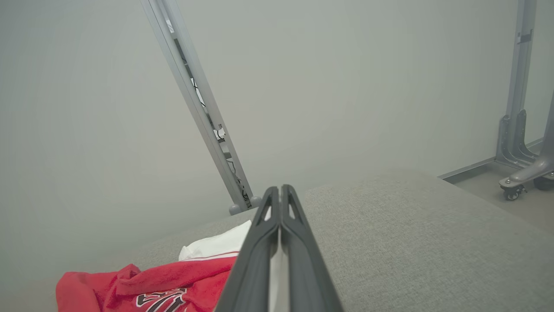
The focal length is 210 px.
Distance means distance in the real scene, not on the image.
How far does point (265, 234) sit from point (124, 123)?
0.642m

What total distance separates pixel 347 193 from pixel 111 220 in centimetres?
69.7

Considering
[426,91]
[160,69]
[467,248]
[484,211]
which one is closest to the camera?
[467,248]

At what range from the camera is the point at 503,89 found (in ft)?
2.196

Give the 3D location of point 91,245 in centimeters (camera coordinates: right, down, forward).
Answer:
(-58.9, 28.6, 66.1)

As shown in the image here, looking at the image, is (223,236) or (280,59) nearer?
(223,236)

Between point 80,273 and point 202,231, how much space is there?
18.7 centimetres

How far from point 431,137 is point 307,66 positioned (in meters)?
0.480

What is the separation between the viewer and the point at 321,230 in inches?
11.58

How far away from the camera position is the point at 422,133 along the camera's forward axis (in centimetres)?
69.1

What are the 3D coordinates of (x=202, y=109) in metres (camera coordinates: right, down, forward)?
(-0.202, -0.127, 0.590)

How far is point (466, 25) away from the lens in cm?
58.8

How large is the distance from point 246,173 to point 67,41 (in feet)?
1.828

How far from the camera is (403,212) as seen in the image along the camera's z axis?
28.2 centimetres

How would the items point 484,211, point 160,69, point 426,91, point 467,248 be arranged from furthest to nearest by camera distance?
point 426,91 → point 160,69 → point 484,211 → point 467,248

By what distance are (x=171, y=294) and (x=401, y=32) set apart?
0.756 metres

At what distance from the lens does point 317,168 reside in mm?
693

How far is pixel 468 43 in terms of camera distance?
606mm

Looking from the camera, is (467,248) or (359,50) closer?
(467,248)

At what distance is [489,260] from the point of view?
18.8 centimetres

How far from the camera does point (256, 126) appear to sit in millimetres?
625

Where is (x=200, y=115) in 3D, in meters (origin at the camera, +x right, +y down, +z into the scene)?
(-0.209, -0.111, 0.592)
